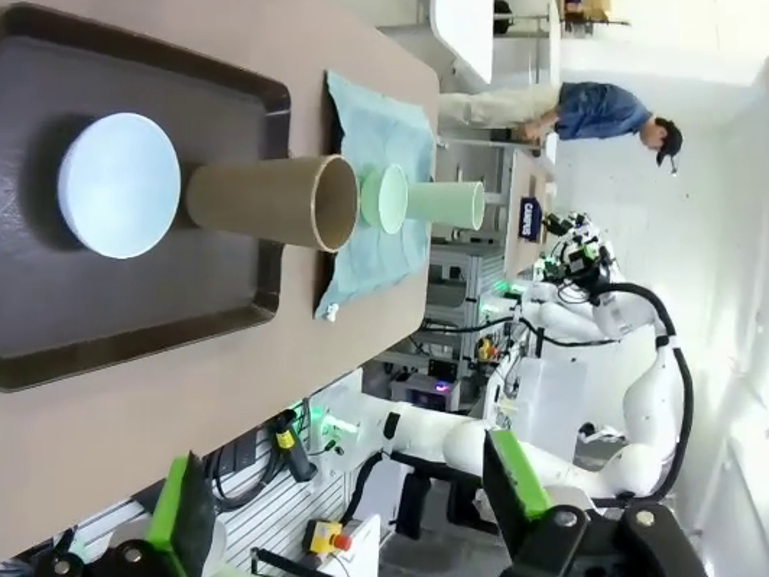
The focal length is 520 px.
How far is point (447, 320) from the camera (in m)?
2.64
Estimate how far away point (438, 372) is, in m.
2.61
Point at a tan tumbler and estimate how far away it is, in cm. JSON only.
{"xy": [284, 200], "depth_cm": 43.8}
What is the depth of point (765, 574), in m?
2.21
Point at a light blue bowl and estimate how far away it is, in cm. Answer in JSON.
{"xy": [120, 169], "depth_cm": 39.0}
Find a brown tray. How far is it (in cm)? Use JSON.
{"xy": [59, 311], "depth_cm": 37.9}
